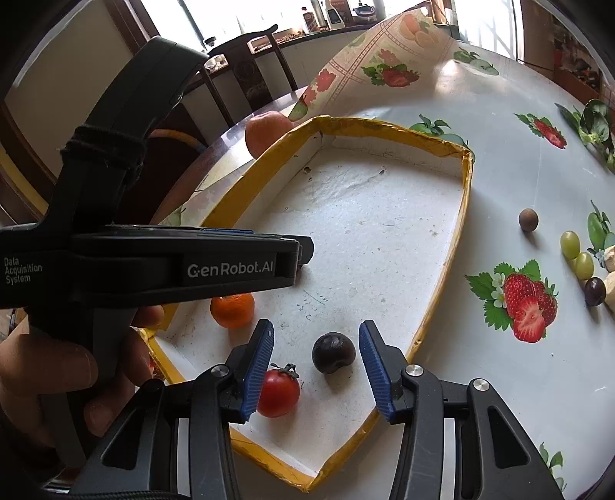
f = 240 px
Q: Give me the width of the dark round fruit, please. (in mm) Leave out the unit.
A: 27
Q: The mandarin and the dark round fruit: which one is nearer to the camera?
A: dark round fruit
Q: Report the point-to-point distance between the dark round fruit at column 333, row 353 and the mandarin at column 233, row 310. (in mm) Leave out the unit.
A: 78
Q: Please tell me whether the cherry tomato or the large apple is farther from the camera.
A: large apple
